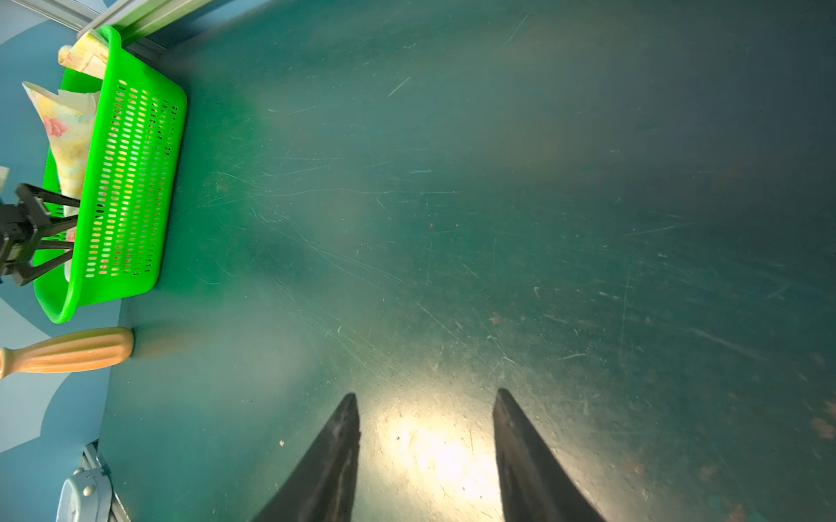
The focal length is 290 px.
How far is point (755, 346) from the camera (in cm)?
13.2
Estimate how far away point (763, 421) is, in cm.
12.9
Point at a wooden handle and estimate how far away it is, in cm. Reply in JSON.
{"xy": [94, 349], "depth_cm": 45.2}
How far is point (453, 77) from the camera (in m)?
0.222
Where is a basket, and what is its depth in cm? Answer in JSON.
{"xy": [140, 116], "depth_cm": 39.0}
